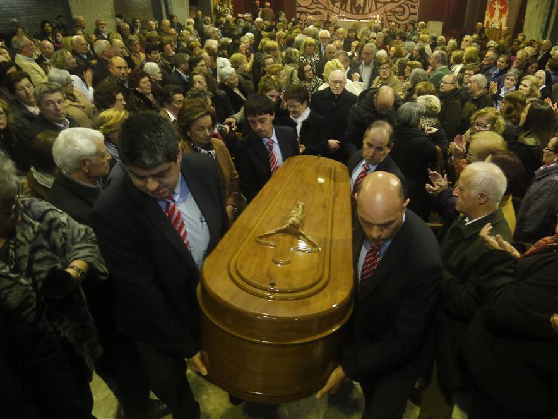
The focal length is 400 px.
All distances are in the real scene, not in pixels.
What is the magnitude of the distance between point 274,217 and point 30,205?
119 centimetres

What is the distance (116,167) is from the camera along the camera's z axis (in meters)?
2.65

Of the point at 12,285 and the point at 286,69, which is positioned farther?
the point at 286,69

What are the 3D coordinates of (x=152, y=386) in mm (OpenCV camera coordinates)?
(-668, 959, 2239)

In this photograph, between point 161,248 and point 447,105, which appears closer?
point 161,248

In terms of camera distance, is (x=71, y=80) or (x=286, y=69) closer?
(x=71, y=80)

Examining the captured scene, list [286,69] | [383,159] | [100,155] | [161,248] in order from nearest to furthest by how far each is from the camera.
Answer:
1. [161,248]
2. [100,155]
3. [383,159]
4. [286,69]

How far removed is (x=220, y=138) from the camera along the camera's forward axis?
4354 millimetres

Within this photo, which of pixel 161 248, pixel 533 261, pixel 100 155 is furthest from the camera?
pixel 100 155

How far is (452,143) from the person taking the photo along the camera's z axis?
413 centimetres

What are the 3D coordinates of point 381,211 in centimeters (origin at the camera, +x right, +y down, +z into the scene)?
(47, 1, 177)

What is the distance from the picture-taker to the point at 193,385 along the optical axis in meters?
2.89

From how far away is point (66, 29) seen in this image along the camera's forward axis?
506 inches

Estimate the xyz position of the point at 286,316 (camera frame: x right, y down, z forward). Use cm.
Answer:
(4, 44, 161)

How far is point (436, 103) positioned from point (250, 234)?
332cm

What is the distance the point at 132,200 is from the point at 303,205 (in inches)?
38.9

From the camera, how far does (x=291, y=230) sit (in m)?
2.13

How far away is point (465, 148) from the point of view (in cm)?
390

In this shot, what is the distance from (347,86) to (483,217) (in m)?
4.58

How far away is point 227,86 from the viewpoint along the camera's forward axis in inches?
247

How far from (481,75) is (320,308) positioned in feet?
16.1

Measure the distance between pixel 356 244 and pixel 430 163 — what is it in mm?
2047

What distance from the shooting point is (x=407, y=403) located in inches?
104
